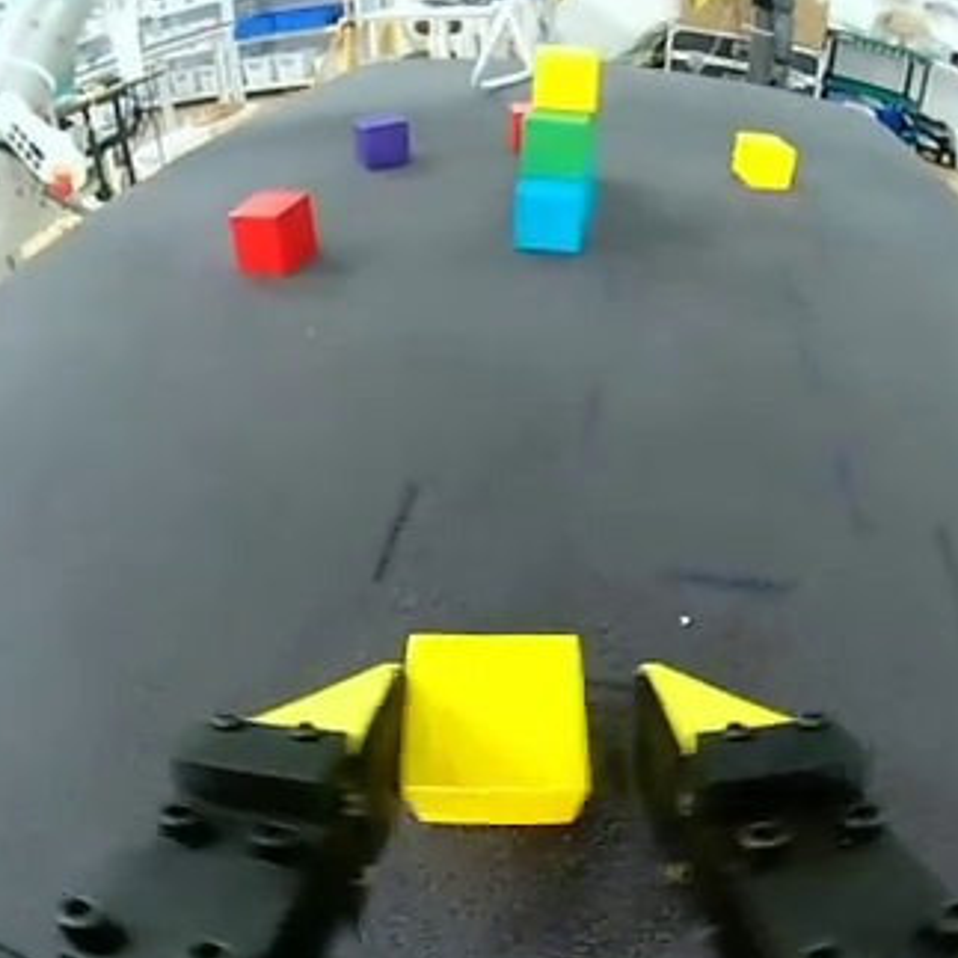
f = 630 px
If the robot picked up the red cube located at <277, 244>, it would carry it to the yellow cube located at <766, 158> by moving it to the right in the frame.
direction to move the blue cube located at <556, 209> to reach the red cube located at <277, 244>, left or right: left
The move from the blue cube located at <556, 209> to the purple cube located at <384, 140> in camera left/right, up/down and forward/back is 10.9 centimeters to the left, 9.1 centimeters up and 9.4 centimeters forward.
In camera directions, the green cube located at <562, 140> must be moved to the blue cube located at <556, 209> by 0.3 centimeters to the left, 3.3 centimeters down and 0.6 centimeters forward.
